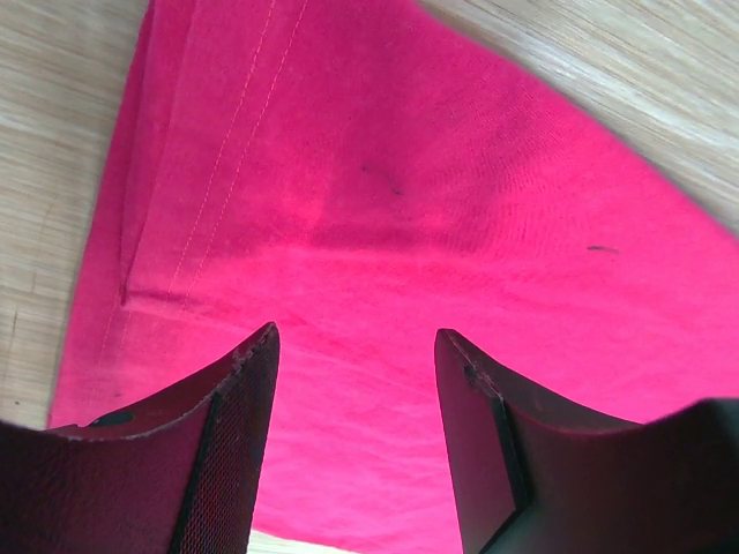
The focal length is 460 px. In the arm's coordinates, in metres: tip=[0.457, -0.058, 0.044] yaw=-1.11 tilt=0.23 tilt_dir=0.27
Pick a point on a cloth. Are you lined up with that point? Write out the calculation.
Cloth: at (337, 172)
Going straight down, the gripper lands at: (357, 284)
Offset right in the picture ≈ -0.006 m
Offset up in the picture ≈ 0.046 m
Picture right, in the arm's axes = (cos(yaw), sin(yaw)) = (cos(-1.11), sin(-1.11)) = (0.445, -0.896)
Picture up, in the arm's axes = (-sin(yaw), cos(yaw)) = (0.896, 0.445)
Move = offset right × picture right + offset up × picture up = -0.006 × (0.445, -0.896) + 0.046 × (0.896, 0.445) = (0.039, 0.026) m
Target = tip + move = (0.457, -0.058) + (0.039, 0.026) = (0.496, -0.032) m
Length of the move = √(0.039² + 0.026²) = 0.047 m
Lined up (within 0.02 m)? 0.047 ≥ 0.02, so no
